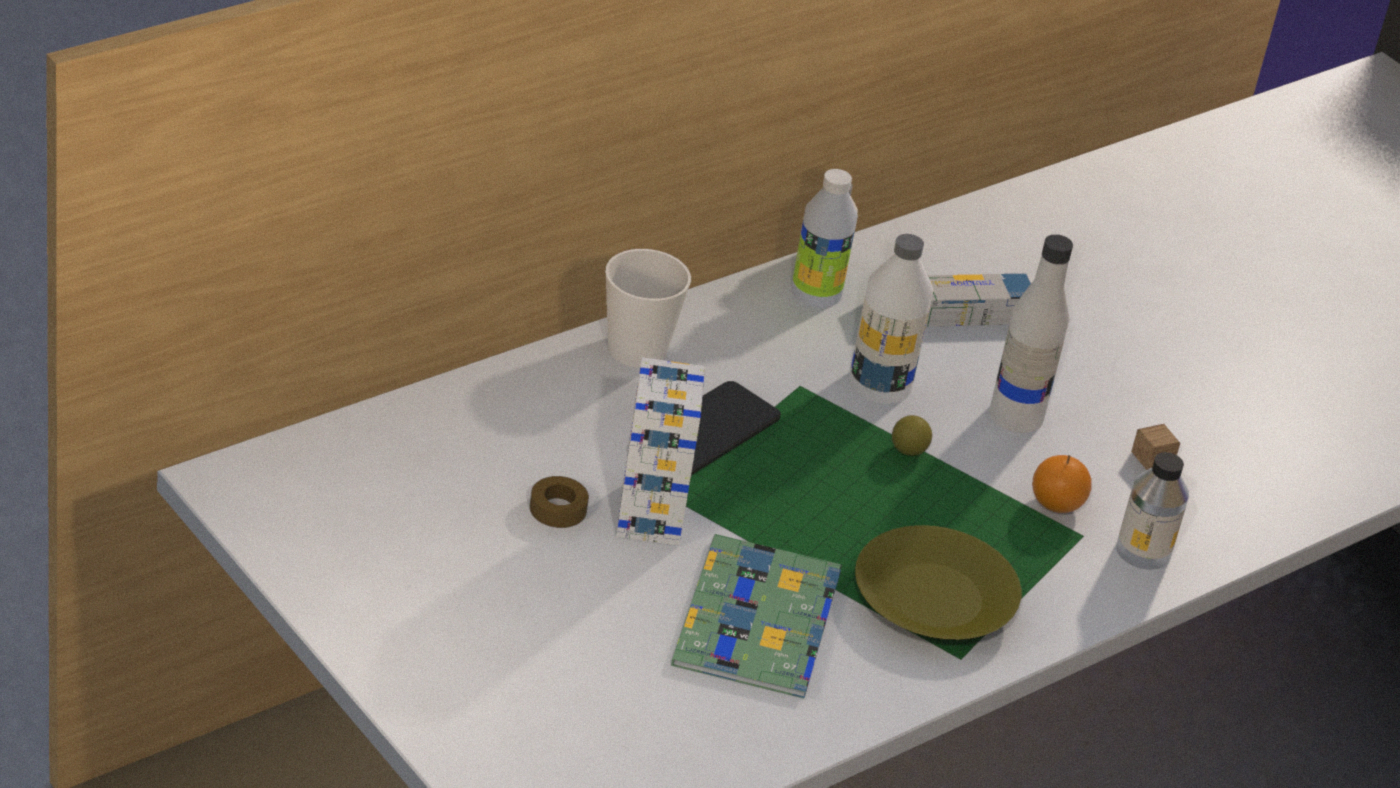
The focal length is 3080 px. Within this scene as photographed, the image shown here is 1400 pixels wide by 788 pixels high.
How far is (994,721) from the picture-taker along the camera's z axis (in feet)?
12.737

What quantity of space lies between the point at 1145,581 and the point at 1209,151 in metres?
0.834

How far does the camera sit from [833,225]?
337.5cm

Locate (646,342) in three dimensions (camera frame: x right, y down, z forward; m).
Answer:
(-0.057, -0.055, 3.289)

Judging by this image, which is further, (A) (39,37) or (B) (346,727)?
(A) (39,37)

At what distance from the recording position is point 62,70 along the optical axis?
2.976 meters

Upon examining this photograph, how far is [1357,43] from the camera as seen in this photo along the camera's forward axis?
17.452 ft

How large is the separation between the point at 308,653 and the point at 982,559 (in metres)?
0.689

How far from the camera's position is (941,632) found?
3.028 m

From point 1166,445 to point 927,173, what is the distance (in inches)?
30.05

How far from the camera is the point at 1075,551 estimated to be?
3170 millimetres

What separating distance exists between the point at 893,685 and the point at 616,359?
1.782ft

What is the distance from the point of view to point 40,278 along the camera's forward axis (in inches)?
170.77

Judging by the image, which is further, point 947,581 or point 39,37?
point 39,37

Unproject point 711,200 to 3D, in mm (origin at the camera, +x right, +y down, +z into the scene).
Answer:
(14, -232, 3694)

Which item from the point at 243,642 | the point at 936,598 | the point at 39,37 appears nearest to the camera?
the point at 936,598

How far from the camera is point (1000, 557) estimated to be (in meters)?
3.111

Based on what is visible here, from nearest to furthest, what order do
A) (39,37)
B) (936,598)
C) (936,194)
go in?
(936,598) → (936,194) → (39,37)

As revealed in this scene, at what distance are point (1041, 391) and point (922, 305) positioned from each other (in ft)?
0.527

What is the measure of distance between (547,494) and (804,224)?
483 millimetres

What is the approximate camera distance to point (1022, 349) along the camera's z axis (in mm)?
3248

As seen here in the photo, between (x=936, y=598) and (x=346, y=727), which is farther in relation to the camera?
(x=346, y=727)

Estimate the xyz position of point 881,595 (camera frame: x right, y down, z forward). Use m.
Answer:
(0.180, 0.200, 3.064)
